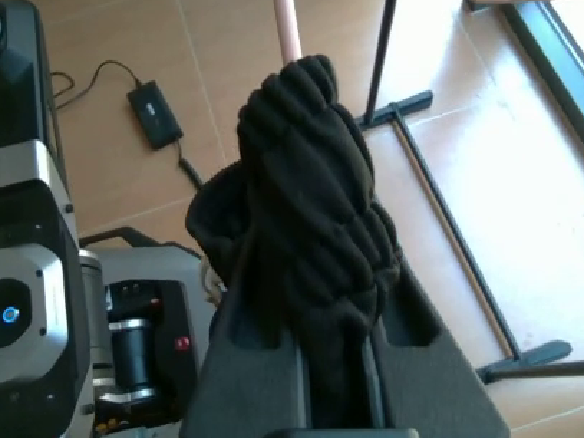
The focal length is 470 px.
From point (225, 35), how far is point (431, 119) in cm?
71.4

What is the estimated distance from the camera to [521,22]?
131.2cm

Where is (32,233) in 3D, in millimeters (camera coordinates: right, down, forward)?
(-285, 16, 499)

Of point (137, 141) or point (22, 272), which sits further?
point (137, 141)

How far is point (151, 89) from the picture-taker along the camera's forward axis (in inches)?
56.24

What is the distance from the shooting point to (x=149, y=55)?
151.7 cm

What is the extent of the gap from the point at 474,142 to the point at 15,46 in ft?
3.535

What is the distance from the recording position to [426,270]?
1.174 meters

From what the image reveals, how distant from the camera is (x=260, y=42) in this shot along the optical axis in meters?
1.481

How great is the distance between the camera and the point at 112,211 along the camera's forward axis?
1352mm

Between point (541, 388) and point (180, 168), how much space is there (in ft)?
3.596

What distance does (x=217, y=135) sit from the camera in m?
1.398

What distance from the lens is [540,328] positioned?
1.096 metres

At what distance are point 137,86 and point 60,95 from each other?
0.262m

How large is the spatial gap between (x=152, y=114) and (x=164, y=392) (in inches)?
32.41

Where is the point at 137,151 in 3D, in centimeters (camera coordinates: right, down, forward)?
(-47.4, -20.6, 140.8)

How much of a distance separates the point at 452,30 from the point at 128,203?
1.068 metres

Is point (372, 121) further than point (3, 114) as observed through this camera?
Yes

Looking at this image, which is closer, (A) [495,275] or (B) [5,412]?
(B) [5,412]

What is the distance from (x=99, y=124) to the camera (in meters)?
1.451

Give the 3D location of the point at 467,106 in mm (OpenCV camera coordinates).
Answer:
(477, -305, 1277)
